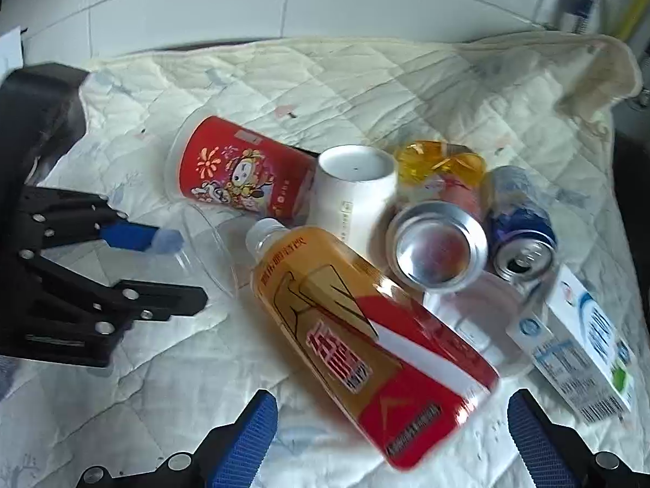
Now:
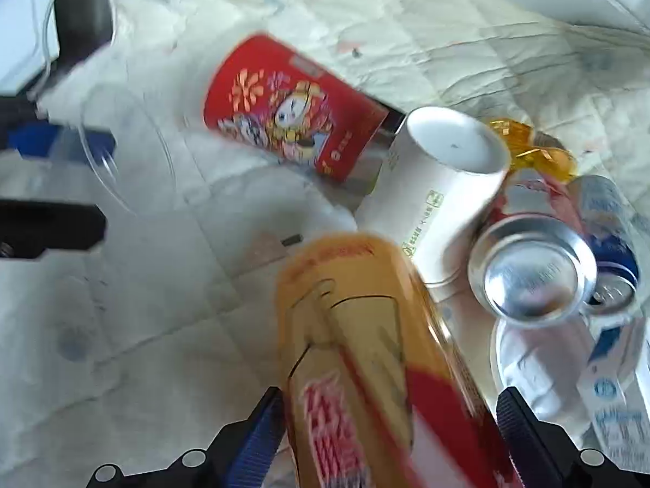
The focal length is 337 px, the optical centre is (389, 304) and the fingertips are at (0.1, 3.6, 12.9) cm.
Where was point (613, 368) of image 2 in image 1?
[531, 308]
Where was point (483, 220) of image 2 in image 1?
[389, 217]
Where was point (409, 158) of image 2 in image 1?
[323, 182]
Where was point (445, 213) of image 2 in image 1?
[357, 216]
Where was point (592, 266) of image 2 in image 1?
[480, 231]
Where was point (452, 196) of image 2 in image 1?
[358, 202]
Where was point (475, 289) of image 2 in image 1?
[395, 270]
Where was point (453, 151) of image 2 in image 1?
[356, 171]
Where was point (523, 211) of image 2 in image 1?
[416, 202]
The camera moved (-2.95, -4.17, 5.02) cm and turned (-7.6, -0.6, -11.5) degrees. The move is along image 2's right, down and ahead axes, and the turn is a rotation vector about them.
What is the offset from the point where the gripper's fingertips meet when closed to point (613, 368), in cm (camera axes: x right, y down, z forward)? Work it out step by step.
In image 1: (531, 308)
Lens distortion: too large to triangulate
Estimated depth ≈ 15.4 cm
Right of the camera ≈ 12.4 cm
Down from the camera ≈ 3.6 cm
Offset = (right, down, depth) - fingertips = (12.4, 3.6, 15.4) - (0.1, 3.6, 12.9) = (12.3, 0.0, 2.5) cm
Between the fingers? no
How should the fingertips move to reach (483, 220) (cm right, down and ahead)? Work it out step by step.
In image 1: (389, 217)
Lens distortion: small
Without the rotation = (389, 217) rotated by (7.6, 0.6, 11.5) degrees = (415, 170)
Shift in x = 415 - 483 = -68 px
Pixels from centre = 415 - 389 = 26 px
Depth = (focal length * move right - pixels from centre * move ahead) / shift = (337 * (-2.95) - 26 * 5.02) / (-68) = (-994.15 - 130.52) / (-68) = -1124.67 / (-68) = 16.5 cm
Right of the camera ≈ 4.8 cm
Down from the camera ≈ -4.3 cm
Offset = (right, down, depth) - fingertips = (4.8, -4.3, 16.5) - (0.1, 3.6, 12.9) = (4.7, -7.9, 3.6) cm
Between the fingers? no
